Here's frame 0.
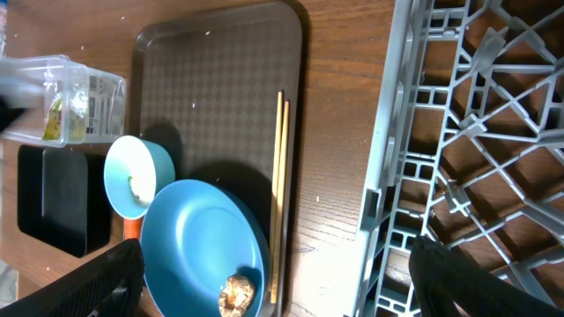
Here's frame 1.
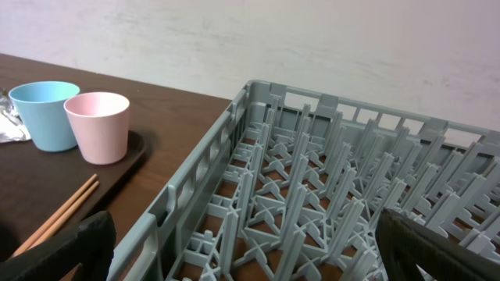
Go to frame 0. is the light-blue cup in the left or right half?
Left
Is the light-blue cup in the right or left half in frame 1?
Left
